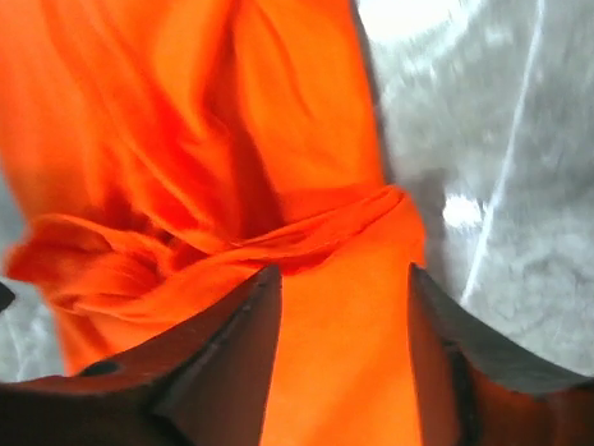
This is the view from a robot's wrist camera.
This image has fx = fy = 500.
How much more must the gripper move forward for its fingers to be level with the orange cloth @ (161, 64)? 3.6 inches
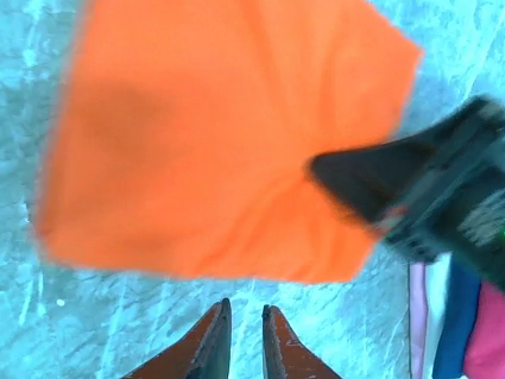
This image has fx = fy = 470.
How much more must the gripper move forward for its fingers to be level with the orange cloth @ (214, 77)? 7.0 inches
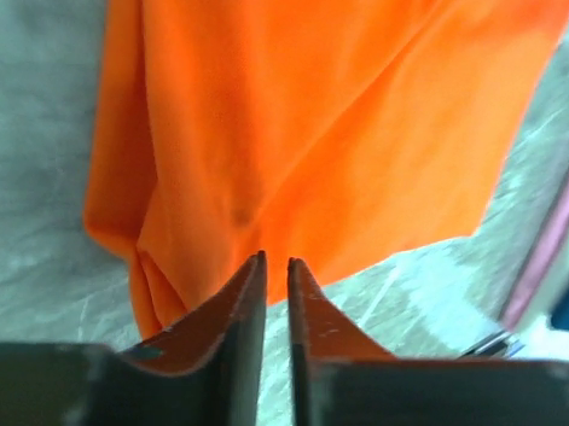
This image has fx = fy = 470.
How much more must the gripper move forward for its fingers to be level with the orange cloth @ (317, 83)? 1.5 inches
